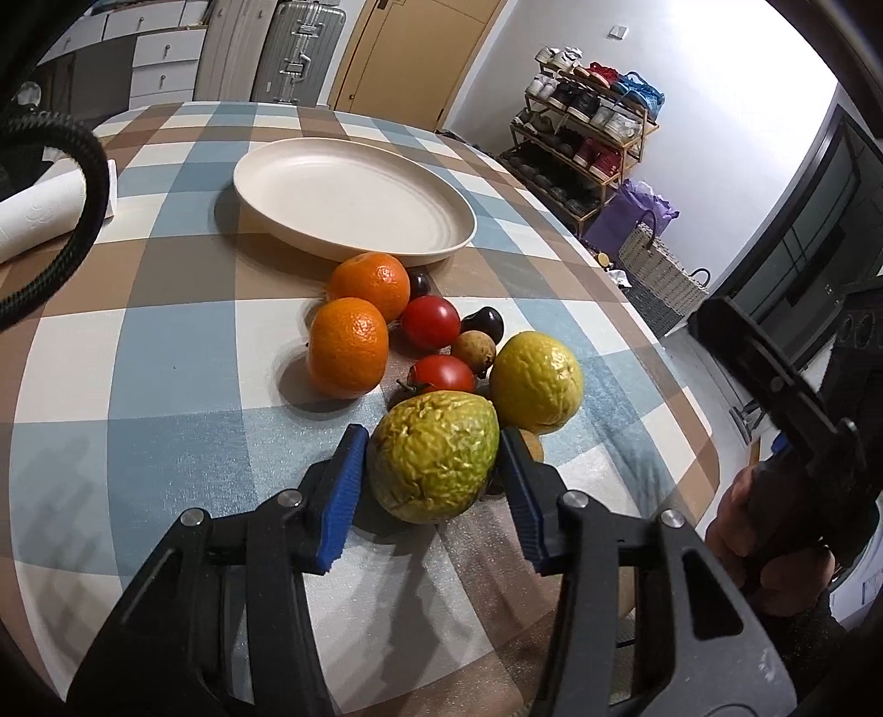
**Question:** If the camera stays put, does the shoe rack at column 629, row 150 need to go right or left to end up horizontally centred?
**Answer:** left

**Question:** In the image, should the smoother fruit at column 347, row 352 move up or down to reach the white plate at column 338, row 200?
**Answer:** up

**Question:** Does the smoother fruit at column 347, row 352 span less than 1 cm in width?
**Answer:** no

